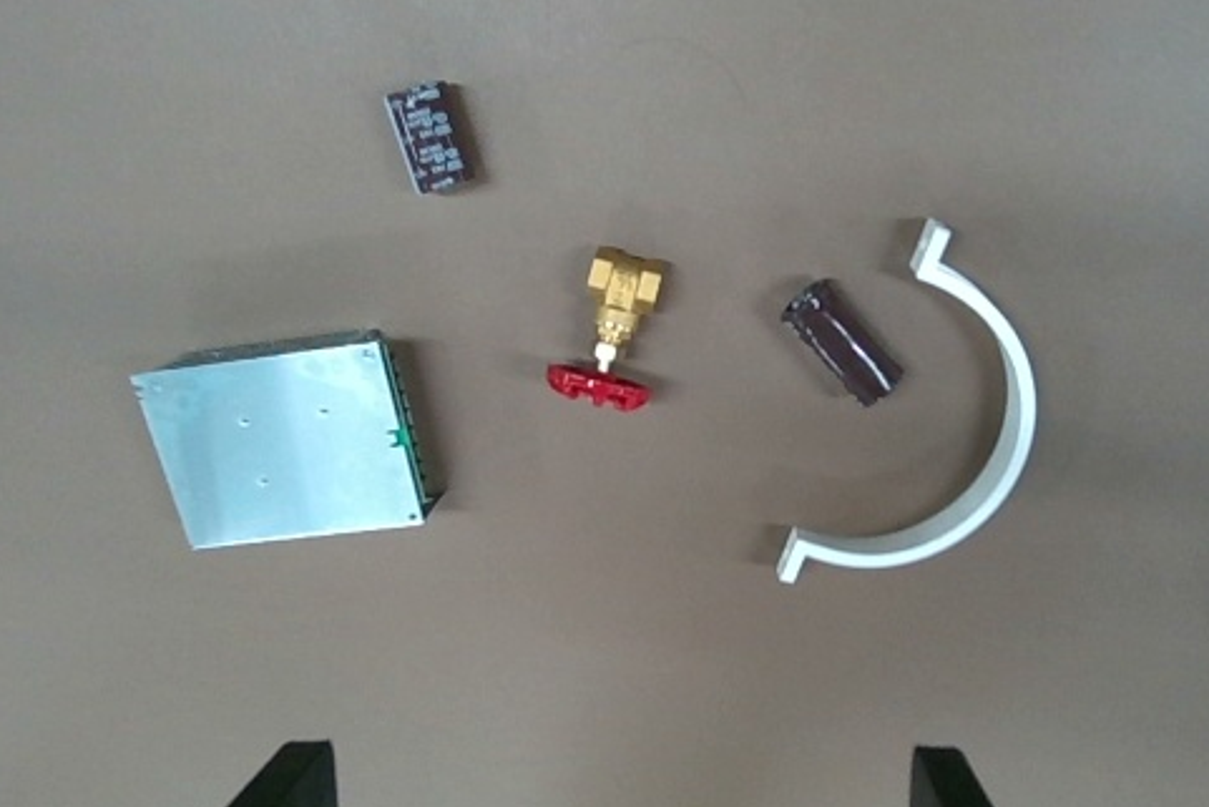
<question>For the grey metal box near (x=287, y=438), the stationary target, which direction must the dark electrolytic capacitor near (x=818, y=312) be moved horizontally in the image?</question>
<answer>left</answer>
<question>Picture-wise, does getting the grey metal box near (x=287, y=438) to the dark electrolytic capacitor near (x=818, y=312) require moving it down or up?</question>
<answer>up</answer>
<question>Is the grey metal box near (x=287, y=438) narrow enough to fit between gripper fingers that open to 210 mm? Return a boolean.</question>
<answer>true</answer>
